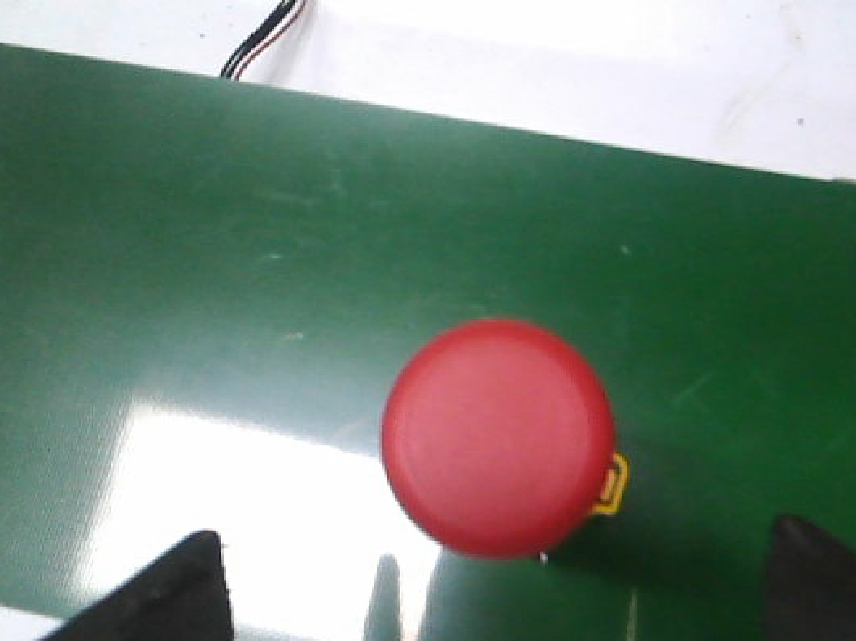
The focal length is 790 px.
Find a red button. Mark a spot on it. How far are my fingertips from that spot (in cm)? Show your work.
Where the fingertips would meet: pixel (511, 585), depth ~ 11.7 cm
Red button: pixel (498, 425), depth ~ 10.6 cm
Forward = object depth - fingertip depth = 10.6 - 11.7 = -1.1 cm
Right of the fingertips ~ -0.2 cm
Down from the fingertips ~ -2.4 cm
Total distance = sqrt(forward**2 + right**2 + down**2) = sqrt((-1.1)**2 + (-0.2)**2 + (-2.4)**2) = 2.6 cm
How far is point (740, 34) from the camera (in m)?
0.303
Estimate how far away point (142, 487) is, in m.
0.203
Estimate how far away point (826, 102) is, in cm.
29.4
